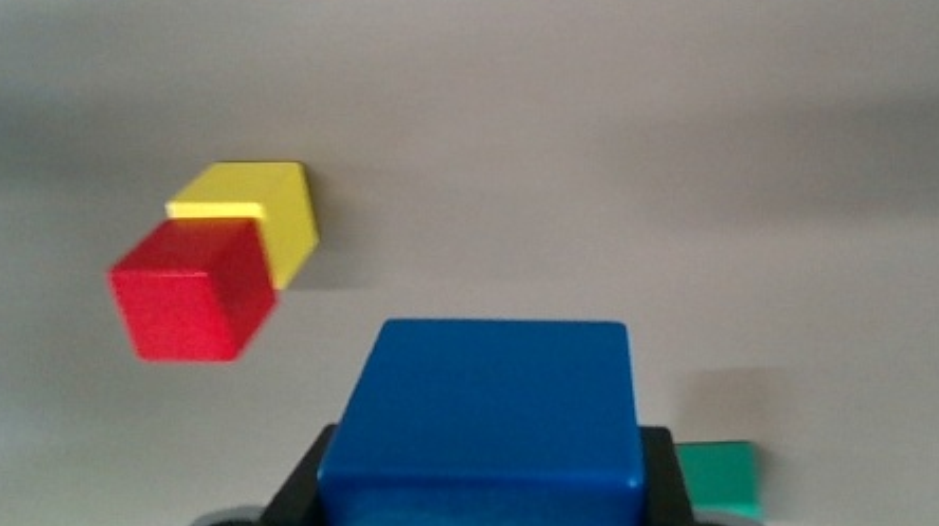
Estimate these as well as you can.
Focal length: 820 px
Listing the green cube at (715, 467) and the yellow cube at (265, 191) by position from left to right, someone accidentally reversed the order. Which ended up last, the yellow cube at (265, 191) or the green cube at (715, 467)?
the yellow cube

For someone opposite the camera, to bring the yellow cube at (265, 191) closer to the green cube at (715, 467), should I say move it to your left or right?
left

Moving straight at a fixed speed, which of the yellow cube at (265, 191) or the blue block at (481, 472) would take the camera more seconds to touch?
the yellow cube

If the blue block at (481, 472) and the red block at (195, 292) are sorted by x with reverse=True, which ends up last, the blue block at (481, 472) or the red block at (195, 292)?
the red block

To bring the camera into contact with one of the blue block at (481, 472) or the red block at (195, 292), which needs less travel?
the blue block

